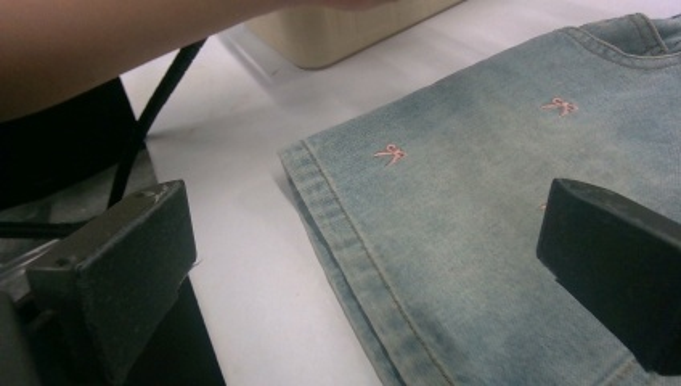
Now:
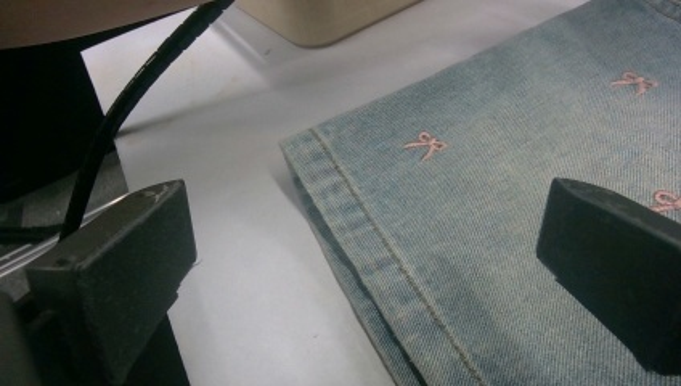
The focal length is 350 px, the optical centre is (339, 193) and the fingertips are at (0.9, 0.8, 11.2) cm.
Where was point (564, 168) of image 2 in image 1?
[496, 173]
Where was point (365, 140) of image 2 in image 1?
[344, 150]
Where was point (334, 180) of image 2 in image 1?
[317, 180]
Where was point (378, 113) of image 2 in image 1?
[355, 128]
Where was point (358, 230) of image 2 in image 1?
[334, 218]
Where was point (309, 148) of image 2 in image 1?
[299, 155]
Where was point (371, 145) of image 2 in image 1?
[349, 153]
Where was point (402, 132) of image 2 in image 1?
[373, 144]
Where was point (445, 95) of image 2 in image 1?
[410, 114]
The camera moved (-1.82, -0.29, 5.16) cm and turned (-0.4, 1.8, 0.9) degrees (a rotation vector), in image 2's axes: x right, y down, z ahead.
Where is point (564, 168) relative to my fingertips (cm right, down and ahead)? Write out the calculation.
Same point in image 1: (496, 173)
Lens distortion: small
With the camera's turn undone = (496, 173) rotated by (0.4, -1.8, -0.9) degrees = (483, 168)
Parallax in x = 483 - 564 = -81 px
Pixels from centre = 483 - 339 = 144 px
Depth = (focal length · move right - pixels from centre · move ahead) / parallax = (350 · (-1.82) - 144 · 5.16) / (-81) = (-637 - 743.04) / (-81) = -1380.04 / (-81) = 17.0 cm
Right of the camera ≈ 11.1 cm
Down from the camera ≈ -1.3 cm
Offset = (right, down, depth) - fingertips = (11.1, -1.3, 17.0) - (0.9, 0.8, 11.2) = (10.2, -2.1, 5.8) cm
Between the fingers? no
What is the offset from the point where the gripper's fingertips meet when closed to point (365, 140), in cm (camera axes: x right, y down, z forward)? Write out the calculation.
Same point in image 1: (344, 150)
Lens distortion: small
With the camera's turn undone = (344, 150) rotated by (0.4, -1.8, -0.9) degrees = (332, 148)
Parallax in x = 332 - 365 = -33 px
Pixels from centre = 332 - 339 = -7 px
Depth = (focal length · move right - pixels from centre · move ahead) / parallax = (350 · (-1.82) - (-7) · 5.16) / (-33) = (-637 - (-36.12)) / (-33) = -600.88 / (-33) = 18.2 cm
Right of the camera = (x - centre x) · depth / focal length = (365 - 339) · 18.2 / 350 = 1.4 cm
Down from the camera = (y - centre y) · depth / focal length = (140 - 193) · 18.2 / 350 = -2.8 cm
Offset = (right, down, depth) - fingertips = (1.4, -2.8, 18.2) - (0.9, 0.8, 11.2) = (0.5, -3.6, 7.0) cm
Between the fingers? no
